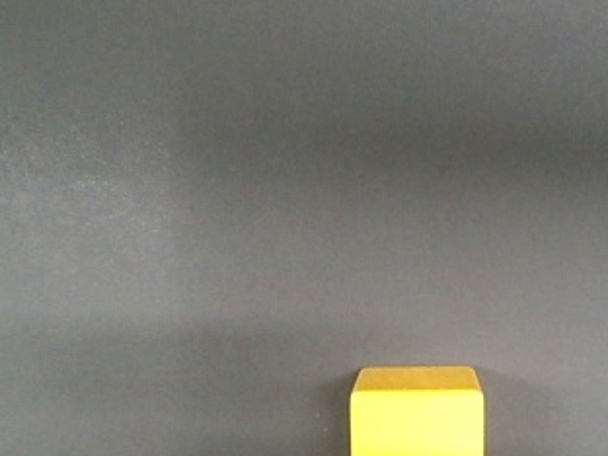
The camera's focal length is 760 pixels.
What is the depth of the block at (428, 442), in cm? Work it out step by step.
Physical size ≈ 5.1 cm
Edge pixels: (349, 442), (486, 442)
Size in the image = 486 - 349 = 137 px
Depth = focal length · physical size / size in the image = 760 · 5.1 / 137 = 28.3 cm
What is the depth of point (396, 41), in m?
0.316
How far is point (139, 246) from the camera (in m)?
0.327
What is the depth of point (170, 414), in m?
0.335
